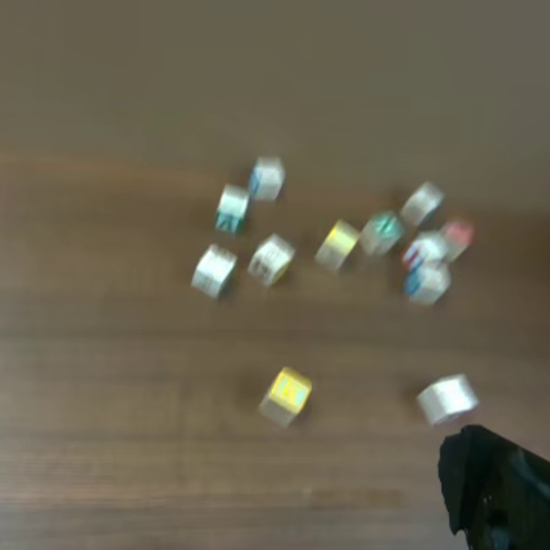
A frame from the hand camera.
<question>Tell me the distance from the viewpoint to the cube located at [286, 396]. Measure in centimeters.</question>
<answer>approximately 41.9 cm</answer>
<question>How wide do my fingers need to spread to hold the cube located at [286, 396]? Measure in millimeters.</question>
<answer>approximately 32 mm</answer>
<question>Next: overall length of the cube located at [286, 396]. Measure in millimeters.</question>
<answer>approximately 45 mm</answer>
